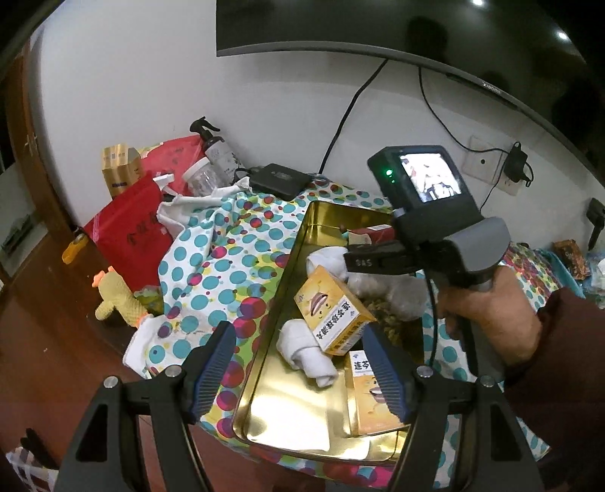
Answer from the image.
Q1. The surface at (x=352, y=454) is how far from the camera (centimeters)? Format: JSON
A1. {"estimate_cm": 16.3}

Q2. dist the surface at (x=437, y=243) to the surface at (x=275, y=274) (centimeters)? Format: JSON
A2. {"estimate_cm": 23.0}

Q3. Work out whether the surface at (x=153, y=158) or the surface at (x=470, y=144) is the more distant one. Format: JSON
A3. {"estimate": "surface at (x=153, y=158)"}

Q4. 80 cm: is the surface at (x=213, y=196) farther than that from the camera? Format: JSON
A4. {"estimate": false}

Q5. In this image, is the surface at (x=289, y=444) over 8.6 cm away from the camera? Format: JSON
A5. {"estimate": true}

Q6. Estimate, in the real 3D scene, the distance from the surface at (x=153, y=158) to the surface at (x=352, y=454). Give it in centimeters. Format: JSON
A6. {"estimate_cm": 68.4}

